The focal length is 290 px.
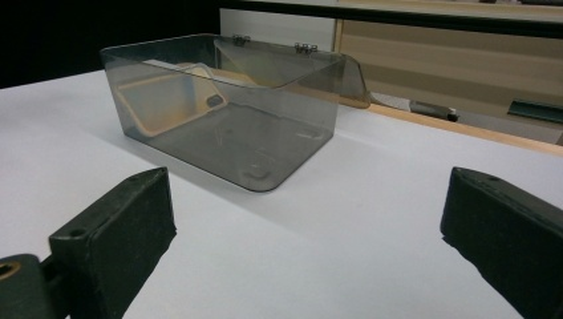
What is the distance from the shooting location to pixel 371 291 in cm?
18.3

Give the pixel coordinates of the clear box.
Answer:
[226,105]

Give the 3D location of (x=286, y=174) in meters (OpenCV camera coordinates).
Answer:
(0.006, 0.014, 0.279)

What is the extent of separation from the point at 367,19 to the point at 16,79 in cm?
132.2

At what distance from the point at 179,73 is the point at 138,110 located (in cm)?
9.3

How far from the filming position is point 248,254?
0.674 ft

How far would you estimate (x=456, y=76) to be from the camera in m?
1.225

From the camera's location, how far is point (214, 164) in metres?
0.278

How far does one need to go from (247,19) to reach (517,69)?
1.292 m

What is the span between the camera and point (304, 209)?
0.817ft

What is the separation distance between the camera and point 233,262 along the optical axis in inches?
7.83

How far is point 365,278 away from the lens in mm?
192

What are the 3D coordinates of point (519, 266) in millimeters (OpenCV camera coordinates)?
(60, 27, 72)

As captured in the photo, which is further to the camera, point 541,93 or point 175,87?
point 541,93

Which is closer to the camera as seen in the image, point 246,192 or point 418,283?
point 418,283

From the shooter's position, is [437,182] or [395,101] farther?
[395,101]

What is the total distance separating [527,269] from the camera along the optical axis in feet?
0.229

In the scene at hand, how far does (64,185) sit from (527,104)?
148.7cm
